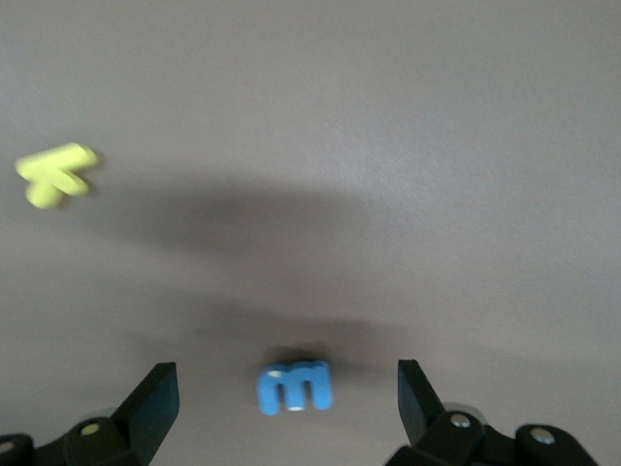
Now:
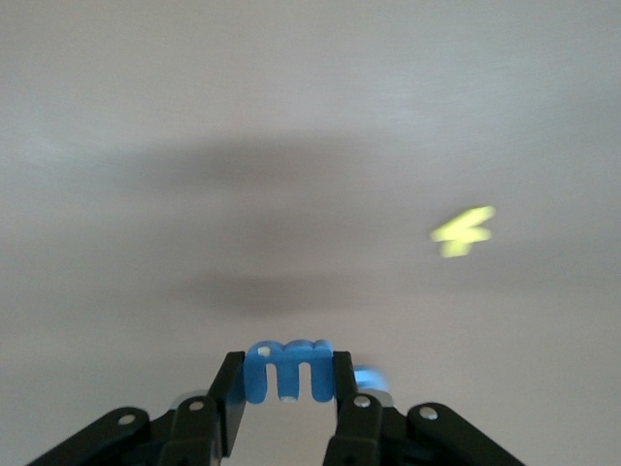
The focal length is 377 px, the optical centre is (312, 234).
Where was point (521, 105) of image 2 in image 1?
[159, 33]
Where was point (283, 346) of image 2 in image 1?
moved
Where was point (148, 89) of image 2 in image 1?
out of view
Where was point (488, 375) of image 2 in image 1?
[63, 401]
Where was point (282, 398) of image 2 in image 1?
moved
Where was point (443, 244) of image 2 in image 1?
[30, 189]
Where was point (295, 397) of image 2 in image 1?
moved
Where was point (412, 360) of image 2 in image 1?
out of view
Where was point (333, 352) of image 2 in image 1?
on the gripper
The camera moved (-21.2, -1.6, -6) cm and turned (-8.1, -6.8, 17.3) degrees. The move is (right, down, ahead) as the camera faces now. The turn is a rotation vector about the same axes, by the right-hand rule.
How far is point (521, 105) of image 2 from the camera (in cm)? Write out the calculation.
In image 1: (159, 33)
Lens distortion: small
Corrected for the turn = (159, 33) rotated by (8.1, 6.8, -17.3) degrees = (137, 24)
Parallax in x = 137 - 521 = -384 px
Pixels from centre = 137 - 312 = -175 px
Depth = (focal length * move right - pixels from centre * move ahead) / parallax = (377 * (-21.2) - (-175) * (-6)) / (-384) = (-7992.4 - 1050) / (-384) = -9042.4 / (-384) = 23.5 cm
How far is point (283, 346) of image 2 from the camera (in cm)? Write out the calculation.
In image 1: it moved, so can't triangulate
Estimated depth: about 15.2 cm
